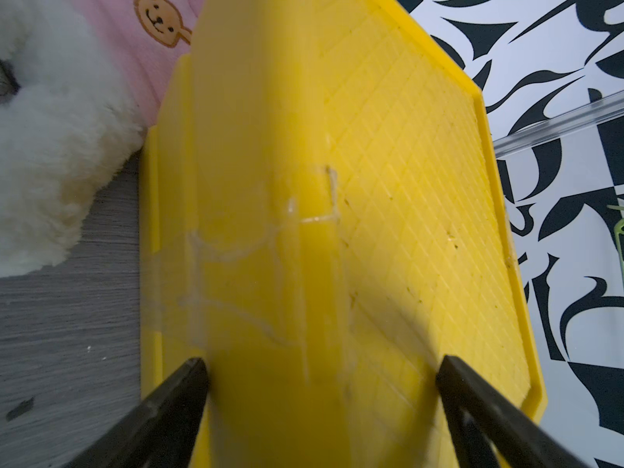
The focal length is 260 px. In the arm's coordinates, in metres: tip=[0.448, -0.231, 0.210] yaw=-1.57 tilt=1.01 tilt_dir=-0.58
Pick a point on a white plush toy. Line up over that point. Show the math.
White plush toy: pixel (26, 161)
Spot straight below the gripper: (318, 373)
Gap right in the picture ≈ -0.107 m
Gap up in the picture ≈ 0.093 m
Picture right, in the arm's axes = (cos(yaw), sin(yaw)) = (cos(-1.57), sin(-1.57)) = (0.001, -1.000)
Picture up, in the arm's axes = (-sin(yaw), cos(yaw)) = (1.000, 0.001)
Move = gap right × picture right + gap up × picture up = -0.107 × (0.001, -1.000) + 0.093 × (1.000, 0.001) = (0.093, 0.107) m
Goal = tip + move = (0.448, -0.231) + (0.093, 0.107) = (0.541, -0.124) m
Distance to move = √(0.093² + 0.107²) = 0.142 m
Lined up already (within 0.02 m)? 0.142 ≥ 0.02, so no
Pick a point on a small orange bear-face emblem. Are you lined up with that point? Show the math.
Small orange bear-face emblem: pixel (159, 15)
Spot straight below the gripper: (318, 373)
Gap right in the picture ≈ -0.067 m
Gap up in the picture ≈ 0.204 m
Picture right, in the arm's axes = (cos(yaw), sin(yaw)) = (cos(-1.57), sin(-1.57)) = (0.001, -1.000)
Picture up, in the arm's axes = (-sin(yaw), cos(yaw)) = (1.000, 0.001)
Move = gap right × picture right + gap up × picture up = -0.067 × (0.001, -1.000) + 0.204 × (1.000, 0.001) = (0.204, 0.067) m
Goal = tip + move = (0.448, -0.231) + (0.204, 0.067) = (0.652, -0.164) m
Distance to move = √(0.204² + 0.067²) = 0.215 m
Lined up (within 0.02 m)? 0.215 ≥ 0.02, so no
